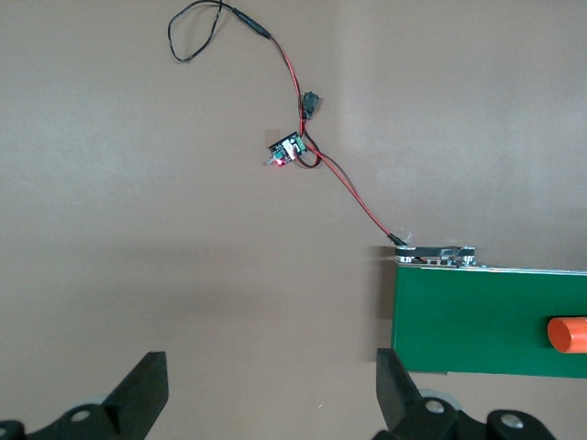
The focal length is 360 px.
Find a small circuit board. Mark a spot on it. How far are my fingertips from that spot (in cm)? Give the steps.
Where the fingertips would meet: at (274, 358), depth ≈ 16.4 cm
Small circuit board: at (290, 147), depth ≈ 54.1 cm
Ahead = object depth − fingertip depth = 54.1 − 16.4 = 37.7 cm
Right of the fingertips ≈ 0.1 cm
Down from the fingertips ≈ -17.9 cm
Straight-line distance = √(ahead² + right² + down²) = √(37.7² + 0.1² + (-17.9)²) = 41.7 cm
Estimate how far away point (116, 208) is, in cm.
56.4
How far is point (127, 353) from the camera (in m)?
0.58
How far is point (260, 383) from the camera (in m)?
0.58
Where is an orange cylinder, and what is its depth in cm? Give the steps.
Position in the image: (567, 332)
Edge pixels: (567, 317), (567, 352)
Apparent size = 352 − 317 = 35 px
Physical size ≈ 4.4 cm
Distance = focal length × physical size / apparent size = 360 × 4.4 / 35 = 45.3 cm
